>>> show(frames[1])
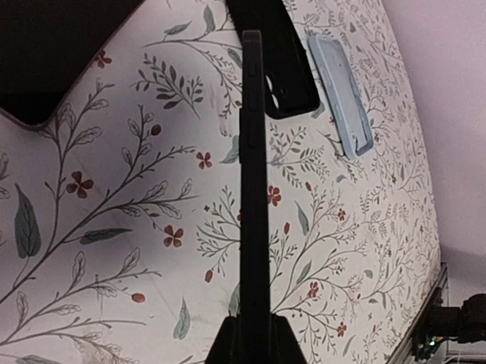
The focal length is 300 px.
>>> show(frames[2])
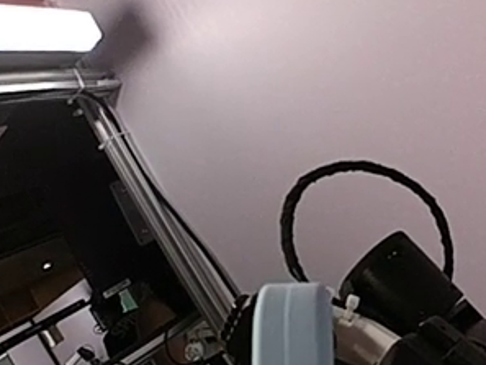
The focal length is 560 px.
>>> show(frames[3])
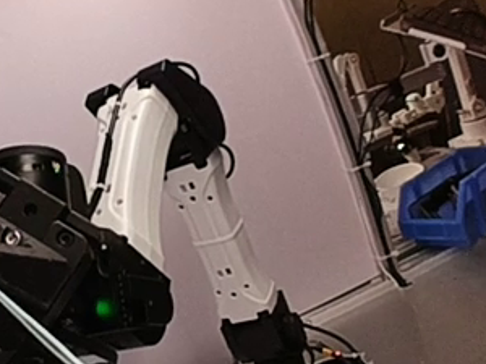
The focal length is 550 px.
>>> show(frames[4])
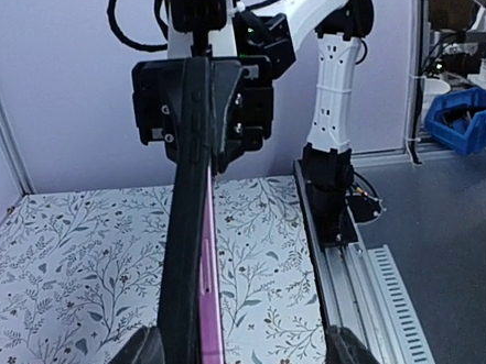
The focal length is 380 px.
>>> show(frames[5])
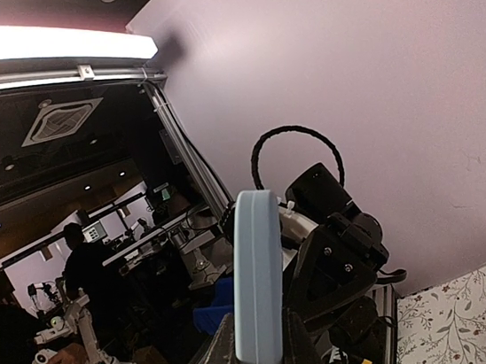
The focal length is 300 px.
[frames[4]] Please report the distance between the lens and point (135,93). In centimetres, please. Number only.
25.3
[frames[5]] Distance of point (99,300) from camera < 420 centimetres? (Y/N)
Y
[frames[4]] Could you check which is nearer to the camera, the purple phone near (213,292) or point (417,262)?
purple phone near (213,292)
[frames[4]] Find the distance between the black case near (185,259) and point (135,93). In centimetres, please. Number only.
17.0
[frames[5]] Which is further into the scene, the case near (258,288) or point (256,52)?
point (256,52)
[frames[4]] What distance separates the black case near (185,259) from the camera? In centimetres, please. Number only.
11.9
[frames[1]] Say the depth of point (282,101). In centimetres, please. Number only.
25.8
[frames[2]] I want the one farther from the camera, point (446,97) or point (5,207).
point (5,207)
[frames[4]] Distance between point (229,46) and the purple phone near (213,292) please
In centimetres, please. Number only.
19.1
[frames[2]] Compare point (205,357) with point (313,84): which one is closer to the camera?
point (313,84)
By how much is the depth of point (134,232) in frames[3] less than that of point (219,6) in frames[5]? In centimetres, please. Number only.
22.8
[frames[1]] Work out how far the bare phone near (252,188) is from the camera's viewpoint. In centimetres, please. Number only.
8.5
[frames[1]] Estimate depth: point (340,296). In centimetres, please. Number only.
28.5
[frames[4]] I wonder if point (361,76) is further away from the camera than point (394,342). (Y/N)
Y
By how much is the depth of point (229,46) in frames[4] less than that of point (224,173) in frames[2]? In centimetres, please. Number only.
46.5
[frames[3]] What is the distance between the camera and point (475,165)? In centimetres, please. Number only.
102.8
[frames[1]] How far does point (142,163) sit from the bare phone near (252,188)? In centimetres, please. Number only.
10.4
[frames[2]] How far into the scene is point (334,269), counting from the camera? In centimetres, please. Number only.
66.7
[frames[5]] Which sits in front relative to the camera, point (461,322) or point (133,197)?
point (461,322)
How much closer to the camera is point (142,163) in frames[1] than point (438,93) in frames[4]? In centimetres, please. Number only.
79.8
